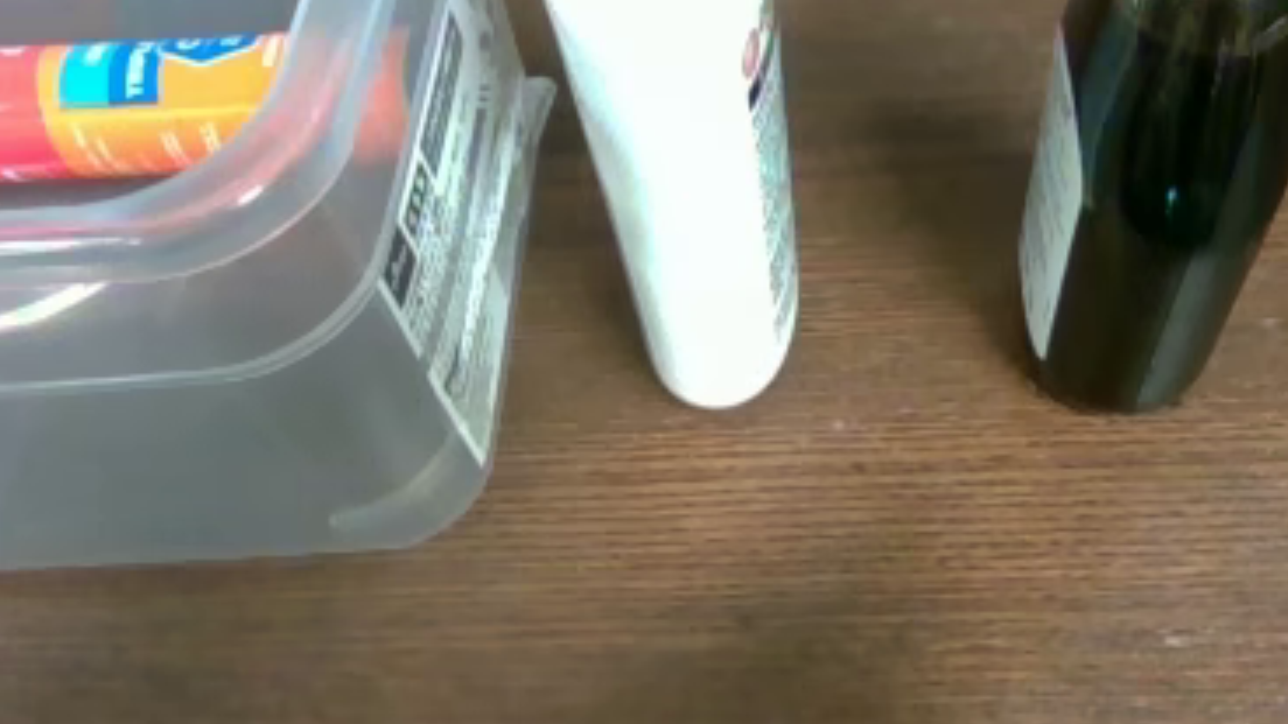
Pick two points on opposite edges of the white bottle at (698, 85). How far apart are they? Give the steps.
True size ≈ 2.8 cm
Edge pixels: (579, 103), (780, 73)
Size in the image = √((780 - 579)² + (103 - 73)²) = 203 px
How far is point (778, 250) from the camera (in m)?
0.186
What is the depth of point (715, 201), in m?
0.166
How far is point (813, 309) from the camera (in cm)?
22.8
